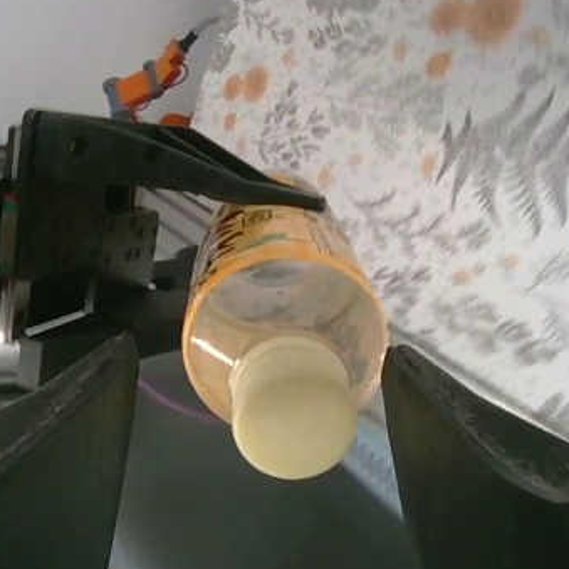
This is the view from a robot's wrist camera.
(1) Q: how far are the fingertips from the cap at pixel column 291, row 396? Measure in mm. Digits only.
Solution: 14
